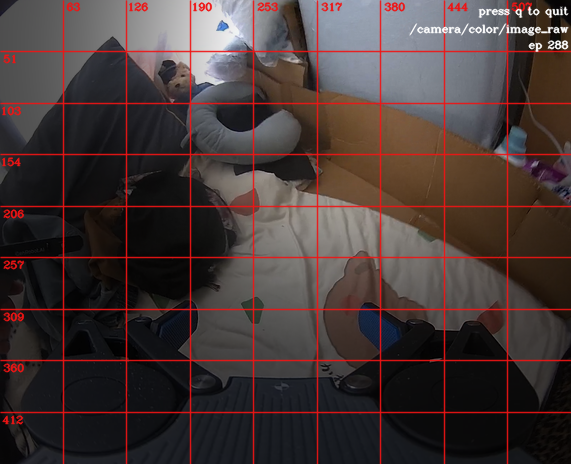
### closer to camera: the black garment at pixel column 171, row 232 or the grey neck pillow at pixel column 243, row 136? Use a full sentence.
Of the black garment at pixel column 171, row 232 and the grey neck pillow at pixel column 243, row 136, the lower depth value goes to the black garment.

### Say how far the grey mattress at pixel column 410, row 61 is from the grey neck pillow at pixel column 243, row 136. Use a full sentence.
Between the grey mattress at pixel column 410, row 61 and the grey neck pillow at pixel column 243, row 136, the distance is 40.4 centimeters.

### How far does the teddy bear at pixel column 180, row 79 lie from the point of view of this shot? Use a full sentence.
The distance between the camera and the teddy bear at pixel column 180, row 79 comes out to 58.9 centimeters.

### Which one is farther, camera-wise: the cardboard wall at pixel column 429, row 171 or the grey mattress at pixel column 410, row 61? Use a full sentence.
Between the cardboard wall at pixel column 429, row 171 and the grey mattress at pixel column 410, row 61, the greater distance from the camera belongs to the cardboard wall.

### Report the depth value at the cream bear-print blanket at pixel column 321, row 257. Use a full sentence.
The camera sees the cream bear-print blanket at pixel column 321, row 257 at a depth of 51.5 centimeters.

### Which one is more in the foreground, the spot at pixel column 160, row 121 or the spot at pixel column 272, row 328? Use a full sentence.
Of the spot at pixel column 160, row 121 and the spot at pixel column 272, row 328, the lower depth value goes to the spot at pixel column 272, row 328.

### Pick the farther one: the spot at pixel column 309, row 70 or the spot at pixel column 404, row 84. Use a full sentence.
Between the spot at pixel column 404, row 84 and the spot at pixel column 309, row 70, the one that lies farther from the camera is the spot at pixel column 309, row 70.

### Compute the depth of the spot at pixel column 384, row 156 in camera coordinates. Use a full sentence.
From where the picture was taken, the spot at pixel column 384, row 156 is about 54.6 centimeters away.

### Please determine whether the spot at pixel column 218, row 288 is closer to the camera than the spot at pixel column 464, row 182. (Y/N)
N

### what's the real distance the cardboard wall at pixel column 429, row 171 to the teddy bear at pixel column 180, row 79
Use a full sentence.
The direct distance between the cardboard wall at pixel column 429, row 171 and the teddy bear at pixel column 180, row 79 works out to 65.9 centimeters.

